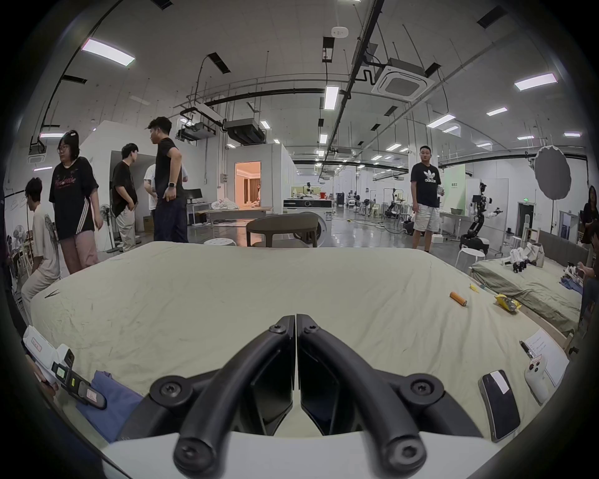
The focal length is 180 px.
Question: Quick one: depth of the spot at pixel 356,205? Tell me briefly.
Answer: 7.10 m, roughly.

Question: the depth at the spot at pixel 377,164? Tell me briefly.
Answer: I'd say 7.22 m.

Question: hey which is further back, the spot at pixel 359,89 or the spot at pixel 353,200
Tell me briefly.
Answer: That's the spot at pixel 353,200.

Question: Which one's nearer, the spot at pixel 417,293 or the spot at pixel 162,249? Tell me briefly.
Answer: It looks like the spot at pixel 417,293 is nearer.

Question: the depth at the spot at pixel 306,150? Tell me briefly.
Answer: About 7.69 m from the camera.

